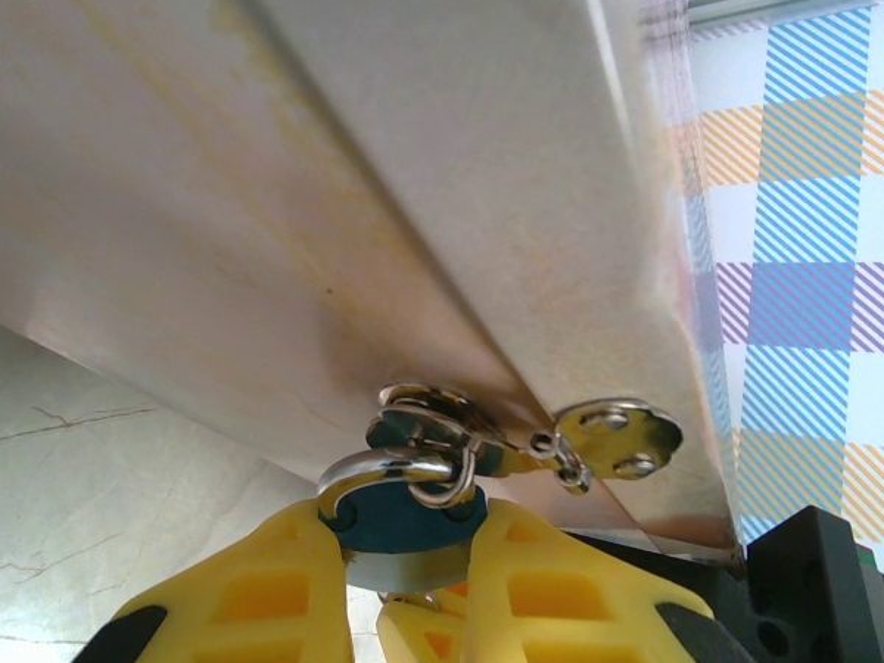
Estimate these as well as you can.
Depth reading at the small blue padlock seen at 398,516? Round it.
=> 8 cm.
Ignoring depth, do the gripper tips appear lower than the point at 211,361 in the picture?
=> Yes.
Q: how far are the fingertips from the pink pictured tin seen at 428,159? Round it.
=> 7 cm.
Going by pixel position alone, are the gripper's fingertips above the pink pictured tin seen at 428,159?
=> No.
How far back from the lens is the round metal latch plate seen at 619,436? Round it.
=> 7 cm.
